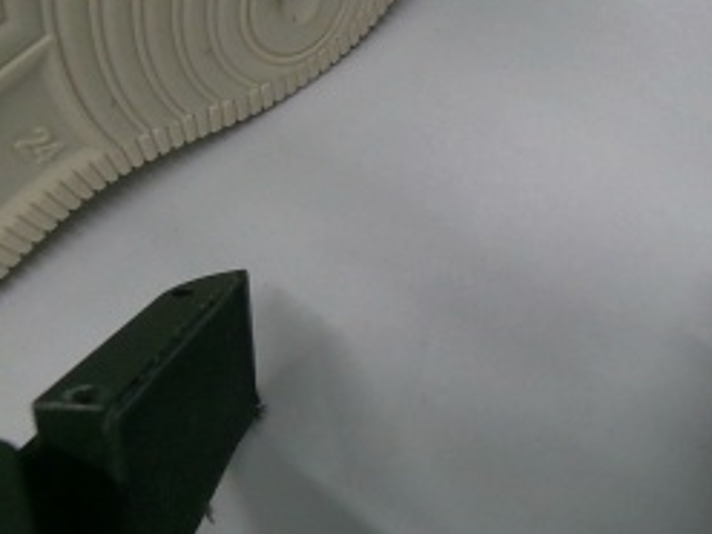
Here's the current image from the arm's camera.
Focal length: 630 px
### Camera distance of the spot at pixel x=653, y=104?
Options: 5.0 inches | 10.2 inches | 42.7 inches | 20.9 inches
5.0 inches

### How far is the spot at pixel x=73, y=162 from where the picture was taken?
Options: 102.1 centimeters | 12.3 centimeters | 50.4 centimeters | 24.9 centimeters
12.3 centimeters

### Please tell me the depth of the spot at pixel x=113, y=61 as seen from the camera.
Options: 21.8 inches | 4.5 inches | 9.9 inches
4.5 inches

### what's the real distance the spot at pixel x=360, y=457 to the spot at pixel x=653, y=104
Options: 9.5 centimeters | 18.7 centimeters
9.5 centimeters

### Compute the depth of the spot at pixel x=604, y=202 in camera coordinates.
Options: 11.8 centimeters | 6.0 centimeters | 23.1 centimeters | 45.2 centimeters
11.8 centimeters

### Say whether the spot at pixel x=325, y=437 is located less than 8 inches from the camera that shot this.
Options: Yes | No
Yes

